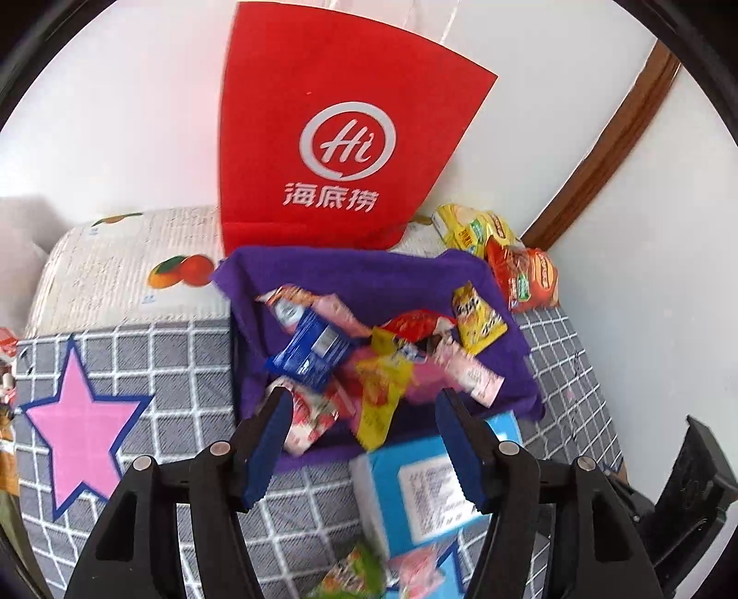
| proximity winner the red wrapper at pixel (414, 325) vs the blue foil packet at pixel (308, 351) | the blue foil packet |
| far object the grey checked bed cover at pixel (175, 359) vs the spot at (573, 176) | the spot at (573, 176) |
| camera range to the spot at (474, 154) | 39.0 cm |
| spatial distance the spot at (465, 213) to the spot at (478, 533) | 44.7 cm |
| distant one of the red paper carrier bag at pixel (336, 138), the spot at (465, 213) | the spot at (465, 213) |
| the red paper carrier bag at pixel (336, 138) to the grey checked bed cover at pixel (175, 359) straight line | 24.2 cm |
